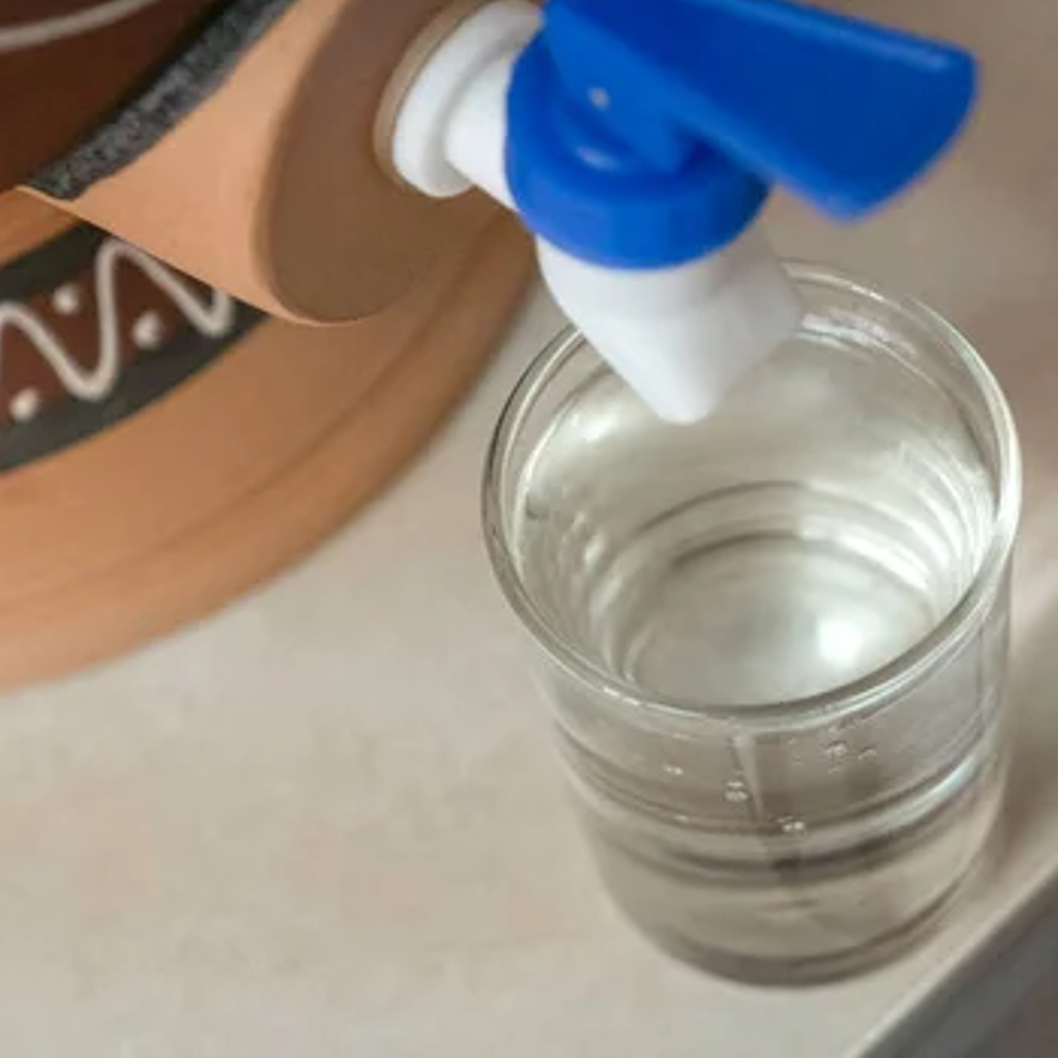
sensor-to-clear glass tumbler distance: 53 cm
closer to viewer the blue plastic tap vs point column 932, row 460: the blue plastic tap
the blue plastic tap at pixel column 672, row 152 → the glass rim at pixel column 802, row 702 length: 9 cm
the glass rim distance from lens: 46 cm
